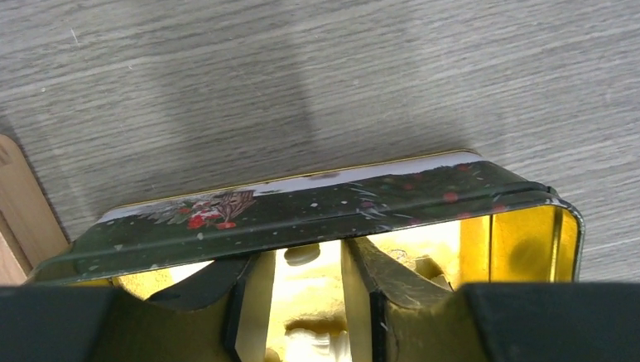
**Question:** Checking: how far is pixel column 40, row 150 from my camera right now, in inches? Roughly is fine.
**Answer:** Its depth is about 5 inches.

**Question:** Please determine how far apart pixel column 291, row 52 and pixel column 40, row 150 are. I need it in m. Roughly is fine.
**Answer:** Just about 0.11 meters.

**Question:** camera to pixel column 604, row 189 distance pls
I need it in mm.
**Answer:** I'd say 163 millimeters.

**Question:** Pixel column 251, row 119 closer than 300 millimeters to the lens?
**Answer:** yes

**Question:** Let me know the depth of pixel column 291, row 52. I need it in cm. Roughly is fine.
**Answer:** Its depth is about 13 centimeters.

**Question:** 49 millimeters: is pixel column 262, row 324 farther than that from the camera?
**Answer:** yes

